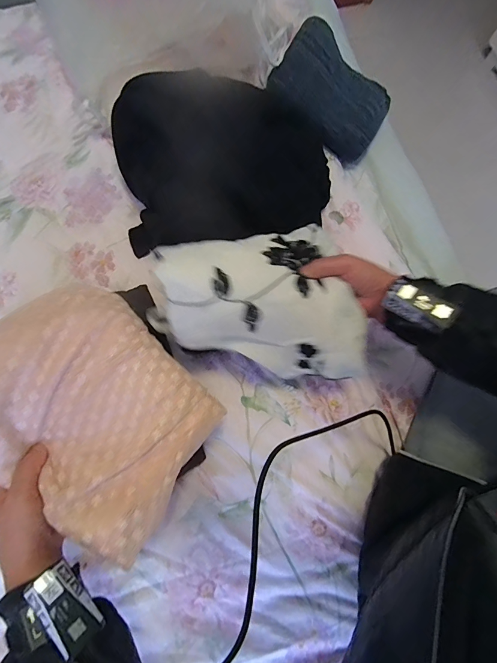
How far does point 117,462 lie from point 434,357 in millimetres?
363

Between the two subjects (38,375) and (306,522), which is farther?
(306,522)

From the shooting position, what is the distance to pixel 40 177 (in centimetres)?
57.0

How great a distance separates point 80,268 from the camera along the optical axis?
540 millimetres

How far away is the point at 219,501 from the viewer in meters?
0.458

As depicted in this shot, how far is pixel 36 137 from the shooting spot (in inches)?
23.59

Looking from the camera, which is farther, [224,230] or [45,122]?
[45,122]

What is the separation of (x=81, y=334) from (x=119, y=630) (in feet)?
0.941

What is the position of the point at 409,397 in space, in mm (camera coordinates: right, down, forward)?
(239, 98, 506)

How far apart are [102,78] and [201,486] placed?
66.5 centimetres

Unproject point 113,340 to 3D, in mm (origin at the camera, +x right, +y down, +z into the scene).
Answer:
(-149, 10, 376)

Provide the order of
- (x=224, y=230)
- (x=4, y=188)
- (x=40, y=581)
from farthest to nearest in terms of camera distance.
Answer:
(x=4, y=188) → (x=224, y=230) → (x=40, y=581)

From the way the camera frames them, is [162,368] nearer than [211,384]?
Yes

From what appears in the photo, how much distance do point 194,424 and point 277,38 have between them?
1.962 feet

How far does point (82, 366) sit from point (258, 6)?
1.882 ft

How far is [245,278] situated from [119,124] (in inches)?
12.56

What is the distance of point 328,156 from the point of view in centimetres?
60.0

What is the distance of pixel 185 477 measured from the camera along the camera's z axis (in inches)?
18.51

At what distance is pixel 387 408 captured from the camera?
50.6 cm

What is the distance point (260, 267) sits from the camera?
38.5 centimetres

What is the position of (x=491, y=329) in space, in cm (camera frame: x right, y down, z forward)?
(23.8, -0.2, 33.3)

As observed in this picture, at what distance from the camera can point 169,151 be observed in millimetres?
484

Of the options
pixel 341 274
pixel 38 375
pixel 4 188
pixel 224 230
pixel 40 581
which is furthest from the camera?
pixel 4 188
